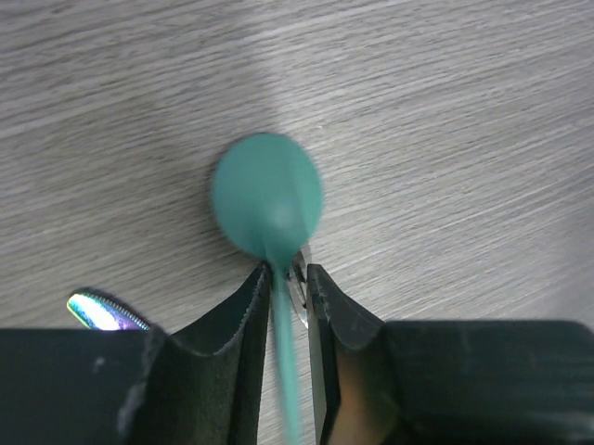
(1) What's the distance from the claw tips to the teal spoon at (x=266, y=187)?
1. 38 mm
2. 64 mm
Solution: 1.
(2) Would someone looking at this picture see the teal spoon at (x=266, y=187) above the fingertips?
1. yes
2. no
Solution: 1.
